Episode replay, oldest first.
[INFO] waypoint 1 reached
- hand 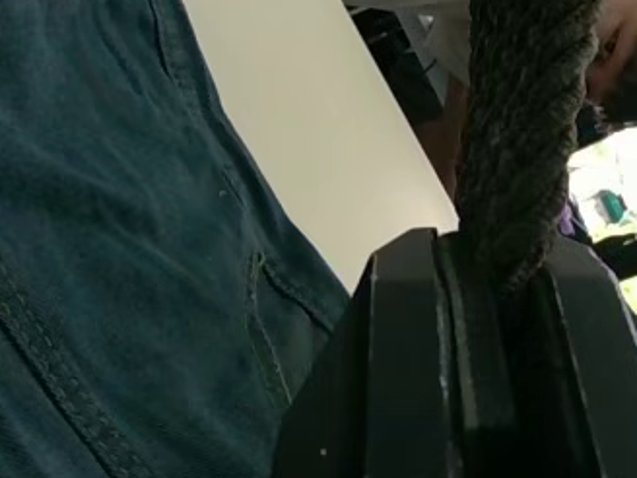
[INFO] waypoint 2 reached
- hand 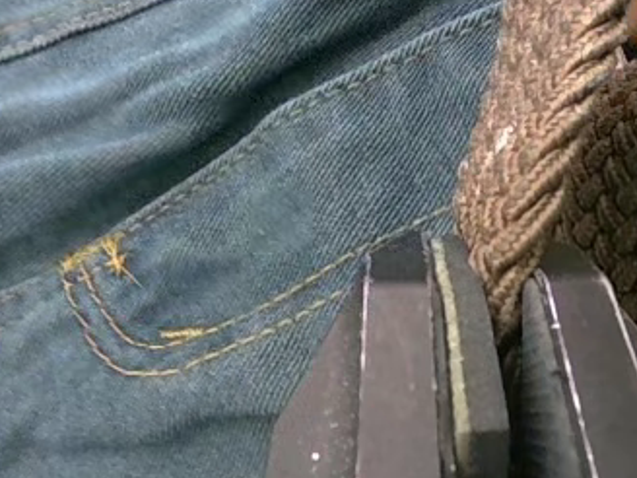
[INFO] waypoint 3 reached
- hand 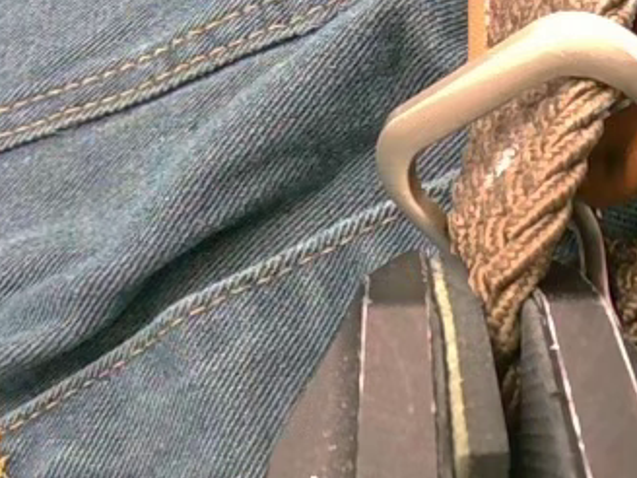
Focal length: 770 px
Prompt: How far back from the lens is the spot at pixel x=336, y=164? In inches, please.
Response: Approximately 5.2 in.

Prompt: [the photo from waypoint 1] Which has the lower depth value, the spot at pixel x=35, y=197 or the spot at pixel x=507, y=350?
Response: The spot at pixel x=507, y=350.

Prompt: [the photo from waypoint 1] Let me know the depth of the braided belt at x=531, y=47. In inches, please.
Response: Approximately 2.9 in.

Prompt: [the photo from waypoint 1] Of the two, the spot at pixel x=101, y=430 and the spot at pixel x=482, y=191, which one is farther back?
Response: The spot at pixel x=101, y=430.

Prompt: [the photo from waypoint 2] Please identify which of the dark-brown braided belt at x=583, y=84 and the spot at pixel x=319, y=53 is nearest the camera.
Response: The dark-brown braided belt at x=583, y=84.

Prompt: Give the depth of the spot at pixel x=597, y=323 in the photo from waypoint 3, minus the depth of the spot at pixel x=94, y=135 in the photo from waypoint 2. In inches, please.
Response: -3.9 in.

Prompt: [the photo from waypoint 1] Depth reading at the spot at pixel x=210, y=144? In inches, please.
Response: Approximately 12.5 in.

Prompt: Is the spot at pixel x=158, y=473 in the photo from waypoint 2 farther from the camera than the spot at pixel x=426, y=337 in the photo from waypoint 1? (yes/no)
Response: Yes.

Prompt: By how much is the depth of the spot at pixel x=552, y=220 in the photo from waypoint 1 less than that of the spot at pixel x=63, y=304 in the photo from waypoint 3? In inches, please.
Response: 2.8 in.

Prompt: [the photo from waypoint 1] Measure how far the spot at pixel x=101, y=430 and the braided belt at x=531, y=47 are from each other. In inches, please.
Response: Approximately 6.6 in.

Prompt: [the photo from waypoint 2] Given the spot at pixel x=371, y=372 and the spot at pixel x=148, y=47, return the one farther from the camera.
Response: The spot at pixel x=148, y=47.

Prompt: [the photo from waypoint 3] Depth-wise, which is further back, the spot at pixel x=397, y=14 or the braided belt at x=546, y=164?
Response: The spot at pixel x=397, y=14.

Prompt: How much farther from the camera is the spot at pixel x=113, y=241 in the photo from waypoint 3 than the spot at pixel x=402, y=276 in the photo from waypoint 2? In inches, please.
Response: 2.6 in.

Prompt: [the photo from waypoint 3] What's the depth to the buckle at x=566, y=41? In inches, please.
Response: Approximately 2.8 in.

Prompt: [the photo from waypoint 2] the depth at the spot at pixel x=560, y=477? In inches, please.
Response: Approximately 2.4 in.

